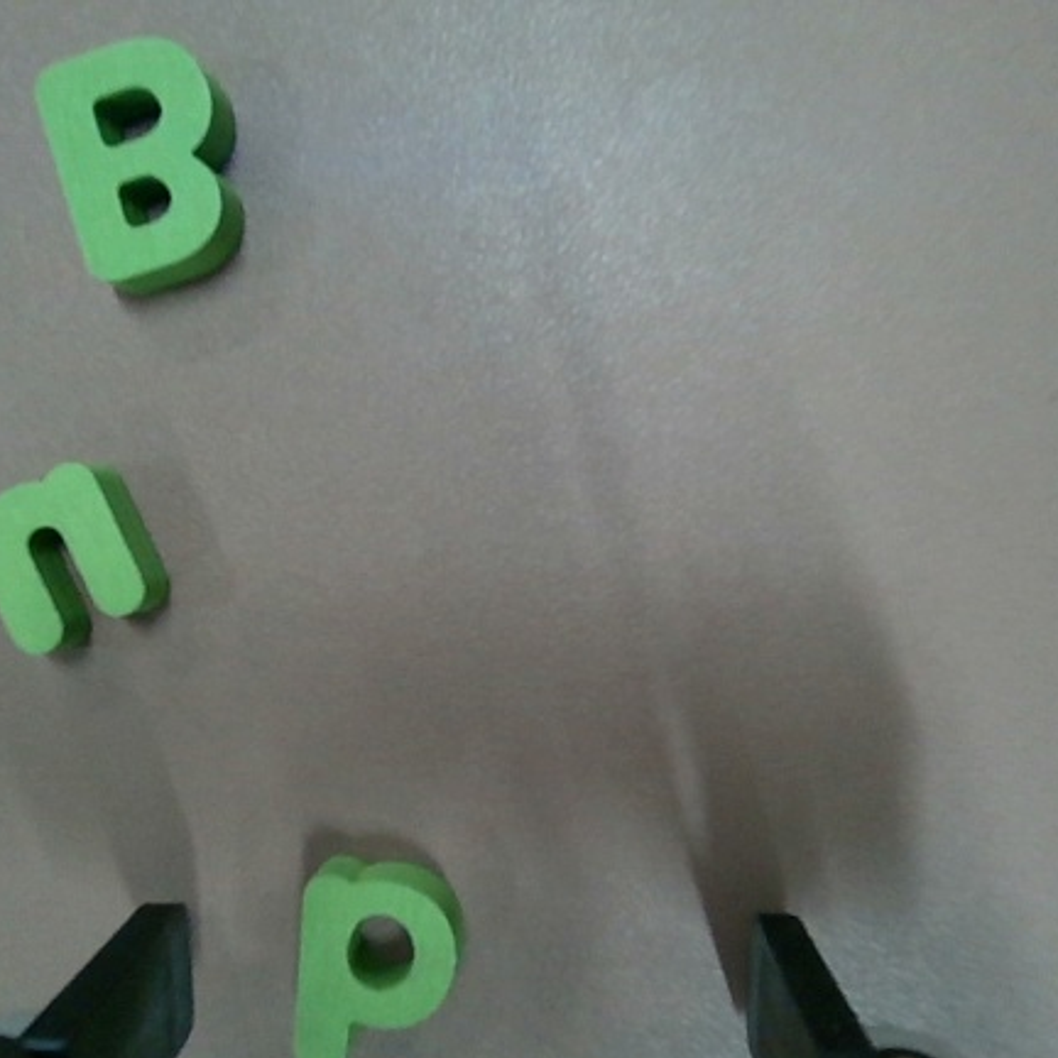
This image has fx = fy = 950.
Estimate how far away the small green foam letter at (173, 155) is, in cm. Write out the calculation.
Actual size ≈ 2.5 cm
Endpoints: (65, 189), (233, 137)
Size in pixels = √((233 − 65)² + (189 − 137)²) = 176 px
Distance from the camera = focal length × actual size ÷ size in pixels = 950 × 2.5 ÷ 176 = 13.5 cm
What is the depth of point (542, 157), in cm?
13.6
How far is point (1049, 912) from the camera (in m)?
0.144
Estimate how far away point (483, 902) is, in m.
0.150
